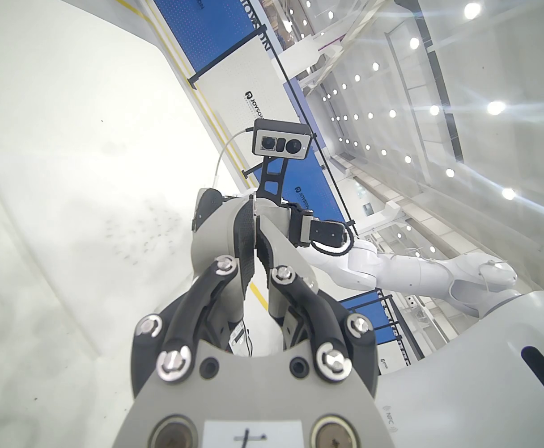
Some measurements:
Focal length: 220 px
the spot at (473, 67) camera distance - 10 ft
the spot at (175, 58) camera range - 8 ft
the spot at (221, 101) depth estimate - 8 ft
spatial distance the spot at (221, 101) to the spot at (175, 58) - 2 ft
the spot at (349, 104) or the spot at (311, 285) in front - the spot at (311, 285)
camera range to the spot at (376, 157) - 22 ft
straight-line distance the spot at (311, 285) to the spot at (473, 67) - 16 ft
